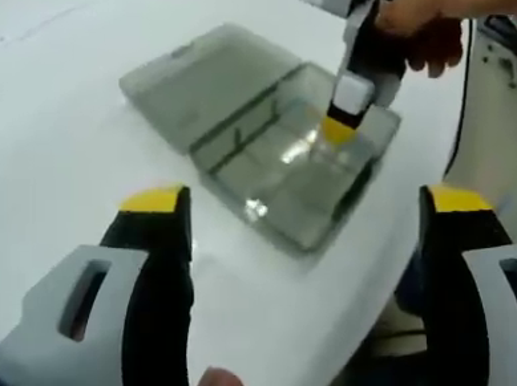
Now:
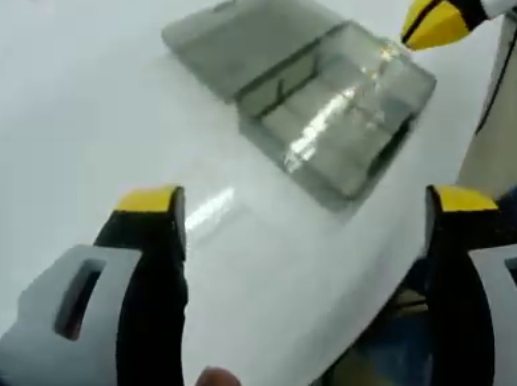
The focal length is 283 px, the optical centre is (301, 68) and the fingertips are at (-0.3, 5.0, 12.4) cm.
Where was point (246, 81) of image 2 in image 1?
[204, 130]
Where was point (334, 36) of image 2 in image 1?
[292, 79]
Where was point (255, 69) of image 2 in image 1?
[214, 117]
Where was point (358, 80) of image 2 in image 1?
[318, 122]
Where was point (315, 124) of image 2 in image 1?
[276, 170]
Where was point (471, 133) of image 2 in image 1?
[441, 169]
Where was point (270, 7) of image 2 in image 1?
[228, 50]
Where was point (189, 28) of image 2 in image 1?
[147, 76]
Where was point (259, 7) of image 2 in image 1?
[217, 50]
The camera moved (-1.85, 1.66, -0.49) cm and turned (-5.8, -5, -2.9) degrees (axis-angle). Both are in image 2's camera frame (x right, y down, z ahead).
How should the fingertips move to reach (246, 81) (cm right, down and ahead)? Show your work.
Match in image 1: (204, 130)
Lens distortion: too large to triangulate
Estimated depth ≈ 24.3 cm
Right of the camera = (x - centre x) × depth / focal length = (246 - 301) × 24.3 / 283 = -4.7 cm
Down from the camera = (y - centre y) × depth / focal length = (81 - 68) × 24.3 / 283 = 1.1 cm
Offset = (right, down, depth) - fingertips = (-4.7, 1.1, 24.3) - (-0.3, 5.0, 12.4) = (-4.4, -3.9, 11.9) cm
Would closing now pinch that exact spot? no
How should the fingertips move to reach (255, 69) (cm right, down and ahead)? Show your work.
Match in image 1: (214, 117)
Lens distortion: too large to triangulate
Estimated depth ≈ 25.8 cm
Right of the camera = (x - centre x) × depth / focal length = (255 - 301) × 25.8 / 283 = -4.2 cm
Down from the camera = (y - centre y) × depth / focal length = (69 - 68) × 25.8 / 283 = 0.1 cm
Offset = (right, down, depth) - fingertips = (-4.2, 0.1, 25.8) - (-0.3, 5.0, 12.4) = (-3.9, -4.9, 13.4) cm
Would closing now pinch that exact spot? no
